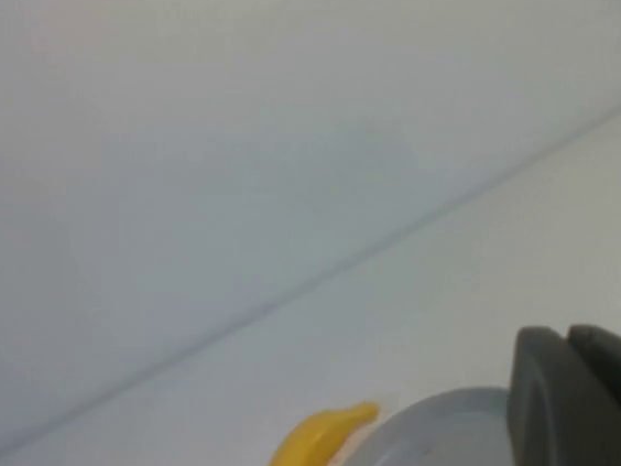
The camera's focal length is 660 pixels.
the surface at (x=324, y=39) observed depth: 71 centimeters
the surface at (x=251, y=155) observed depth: 75 centimeters
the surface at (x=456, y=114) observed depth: 77 centimeters
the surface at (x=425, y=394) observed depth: 52 centimeters
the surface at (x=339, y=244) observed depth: 81 centimeters
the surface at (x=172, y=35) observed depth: 69 centimeters
